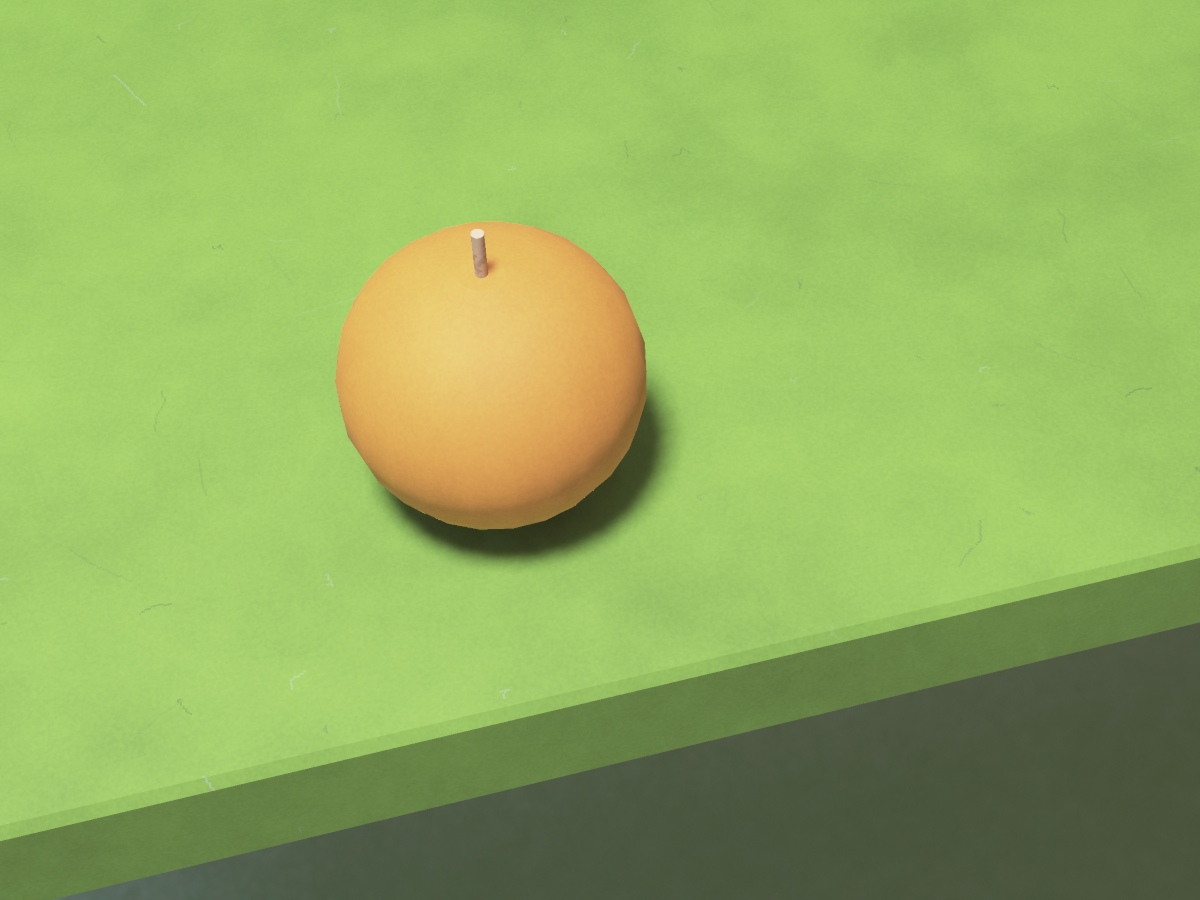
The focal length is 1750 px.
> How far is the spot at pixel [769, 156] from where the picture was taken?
42.6 centimetres.
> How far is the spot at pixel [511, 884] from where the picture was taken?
98.1 centimetres.
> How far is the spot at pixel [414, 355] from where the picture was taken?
31.8 centimetres.
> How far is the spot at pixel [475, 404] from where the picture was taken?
31.6 centimetres.
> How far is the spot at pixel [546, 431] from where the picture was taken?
31.9 centimetres.
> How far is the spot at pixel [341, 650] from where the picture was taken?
33.9 centimetres.
